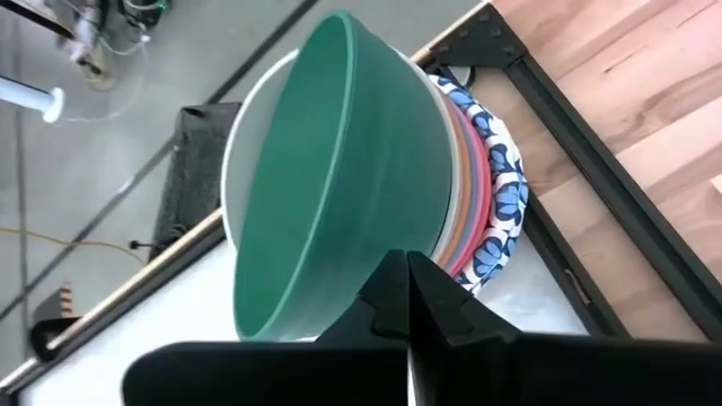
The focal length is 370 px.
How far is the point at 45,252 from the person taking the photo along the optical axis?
2.553 m

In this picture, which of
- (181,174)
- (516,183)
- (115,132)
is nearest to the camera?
(516,183)

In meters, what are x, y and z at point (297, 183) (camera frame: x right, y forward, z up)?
(-0.039, 0.205, 0.014)

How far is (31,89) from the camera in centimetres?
280.6

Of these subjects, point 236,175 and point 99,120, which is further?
point 99,120

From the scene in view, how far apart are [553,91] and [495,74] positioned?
57 mm

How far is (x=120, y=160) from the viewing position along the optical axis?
234.9 cm

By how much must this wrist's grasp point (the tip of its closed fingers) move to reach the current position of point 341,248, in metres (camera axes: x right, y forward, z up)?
(-0.019, 0.012, 0.005)

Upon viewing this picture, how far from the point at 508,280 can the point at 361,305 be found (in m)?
0.232

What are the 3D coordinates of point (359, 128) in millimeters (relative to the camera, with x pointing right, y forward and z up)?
(-2, 118, 25)

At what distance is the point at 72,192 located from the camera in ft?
8.362

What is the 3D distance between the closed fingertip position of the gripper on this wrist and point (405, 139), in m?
0.051

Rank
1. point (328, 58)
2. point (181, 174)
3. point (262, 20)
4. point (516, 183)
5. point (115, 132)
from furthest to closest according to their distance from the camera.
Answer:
point (115, 132)
point (262, 20)
point (181, 174)
point (516, 183)
point (328, 58)

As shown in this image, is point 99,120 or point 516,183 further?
point 99,120

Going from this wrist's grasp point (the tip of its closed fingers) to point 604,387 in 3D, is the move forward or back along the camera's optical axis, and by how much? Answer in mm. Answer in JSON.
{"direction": "back", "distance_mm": 73}

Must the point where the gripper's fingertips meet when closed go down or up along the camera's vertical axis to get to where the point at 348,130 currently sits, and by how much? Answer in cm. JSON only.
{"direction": "up", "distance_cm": 4.3}

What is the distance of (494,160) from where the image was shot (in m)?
0.235

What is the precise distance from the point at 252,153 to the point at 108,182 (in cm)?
265.2

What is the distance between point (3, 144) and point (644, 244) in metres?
4.612

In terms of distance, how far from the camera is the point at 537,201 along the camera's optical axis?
0.864ft

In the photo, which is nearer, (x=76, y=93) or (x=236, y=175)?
(x=236, y=175)

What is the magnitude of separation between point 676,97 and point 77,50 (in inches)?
139.63

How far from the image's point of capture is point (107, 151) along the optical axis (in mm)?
2444

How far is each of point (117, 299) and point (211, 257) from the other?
19.0 centimetres

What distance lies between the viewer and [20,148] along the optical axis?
3.089m

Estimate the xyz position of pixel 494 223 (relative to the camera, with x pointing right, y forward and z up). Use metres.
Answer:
(0.081, 0.232, -0.010)

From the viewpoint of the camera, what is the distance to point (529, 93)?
28.4cm
